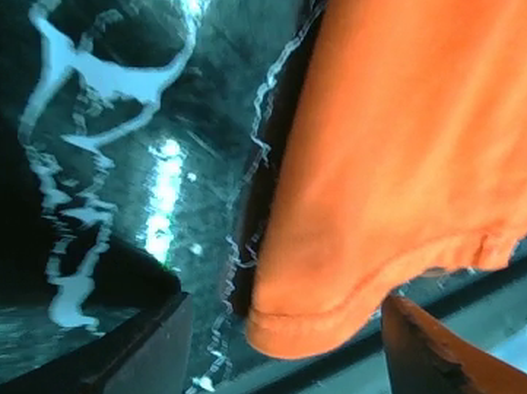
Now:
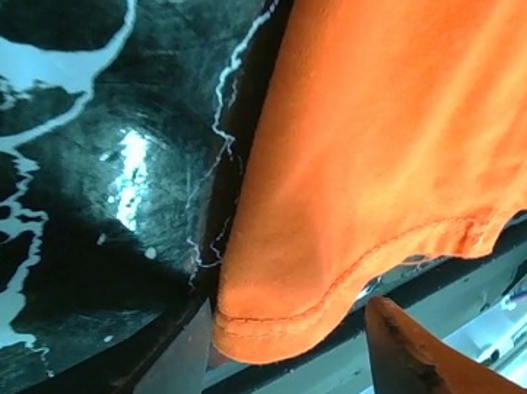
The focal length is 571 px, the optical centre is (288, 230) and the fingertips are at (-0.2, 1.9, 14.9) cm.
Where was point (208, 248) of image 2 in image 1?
[244, 248]
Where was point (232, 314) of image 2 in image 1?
[266, 309]
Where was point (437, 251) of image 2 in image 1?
[455, 263]
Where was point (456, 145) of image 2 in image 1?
[467, 159]
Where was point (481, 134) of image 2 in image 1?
[489, 150]
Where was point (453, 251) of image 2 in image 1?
[470, 263]
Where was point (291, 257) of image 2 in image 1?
[318, 256]
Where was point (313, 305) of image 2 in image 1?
[338, 304]
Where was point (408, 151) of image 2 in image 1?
[422, 164]
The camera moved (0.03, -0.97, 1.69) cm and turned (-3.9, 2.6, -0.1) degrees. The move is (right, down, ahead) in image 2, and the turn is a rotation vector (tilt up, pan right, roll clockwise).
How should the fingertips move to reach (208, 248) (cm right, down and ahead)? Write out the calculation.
Match in image 1: (244, 248)
Lens distortion: small
Without the rotation = (244, 248) rotated by (3.9, -2.6, 0.1) degrees = (218, 209)
Parallax in y = 209 - 248 = -39 px
Pixels from centre = 209 - 230 = -21 px
Depth = (focal length * move down - pixels from centre * move ahead) / parallax = (571 * (-0.97) - (-21) * 1.69) / (-39) = (-553.87 - (-35.49)) / (-39) = -518.38 / (-39) = 13.3 cm
Right of the camera = (x - centre x) * depth / focal length = (208 - 288) * 13.3 / 571 = -1.9 cm
Down from the camera = (y - centre y) * depth / focal length = (248 - 230) * 13.3 / 571 = 0.4 cm
From the fingertips = (right, down, depth) - fingertips = (-1.9, 0.4, 13.3) - (-0.2, 1.9, 14.9) = (-1.7, -1.5, -1.6) cm
If I closed now, would that point be between the fingertips? no
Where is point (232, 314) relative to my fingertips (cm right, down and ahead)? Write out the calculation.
Match in image 1: (266, 309)
Lens distortion: small
Without the rotation = (266, 309) rotated by (3.9, -2.6, 0.1) degrees = (240, 270)
Parallax in y = 270 - 314 = -44 px
Pixels from centre = 270 - 230 = 40 px
Depth = (focal length * move down - pixels from centre * move ahead) / parallax = (571 * (-0.97) - 40 * 1.69) / (-44) = (-553.87 - 67.6) / (-44) = -621.47 / (-44) = 14.1 cm
Right of the camera = (x - centre x) * depth / focal length = (232 - 288) * 14.1 / 571 = -1.4 cm
Down from the camera = (y - centre y) * depth / focal length = (314 - 230) * 14.1 / 571 = 2.1 cm
From the fingertips = (right, down, depth) - fingertips = (-1.4, 2.1, 14.1) - (-0.2, 1.9, 14.9) = (-1.2, 0.2, -0.8) cm
If I closed now, would that point be between the fingertips? yes
